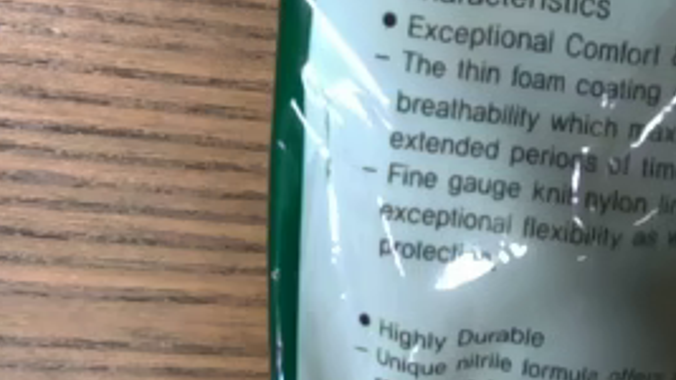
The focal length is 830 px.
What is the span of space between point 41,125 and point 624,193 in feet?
0.196

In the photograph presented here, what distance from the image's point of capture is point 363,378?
8.5cm

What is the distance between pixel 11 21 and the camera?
0.293 ft

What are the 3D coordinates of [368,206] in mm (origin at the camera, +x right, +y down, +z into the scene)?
(3, 2, 81)

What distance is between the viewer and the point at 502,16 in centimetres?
7.3

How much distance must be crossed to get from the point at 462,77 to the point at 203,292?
39 millimetres

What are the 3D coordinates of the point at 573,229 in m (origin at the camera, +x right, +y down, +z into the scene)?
(0.023, 0.004, 0.077)

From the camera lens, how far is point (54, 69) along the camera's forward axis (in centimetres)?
9.0

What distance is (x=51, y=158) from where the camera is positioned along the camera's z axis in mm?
92

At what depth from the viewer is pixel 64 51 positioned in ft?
0.295

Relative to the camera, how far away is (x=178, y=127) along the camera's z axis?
0.091 metres

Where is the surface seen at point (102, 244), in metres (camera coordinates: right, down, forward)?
(-0.025, 0.006, 0.094)

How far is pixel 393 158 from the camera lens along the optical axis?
0.259 ft

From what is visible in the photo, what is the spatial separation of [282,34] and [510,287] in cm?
3.3

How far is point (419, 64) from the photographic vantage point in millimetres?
76

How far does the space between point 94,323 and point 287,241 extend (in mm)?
25
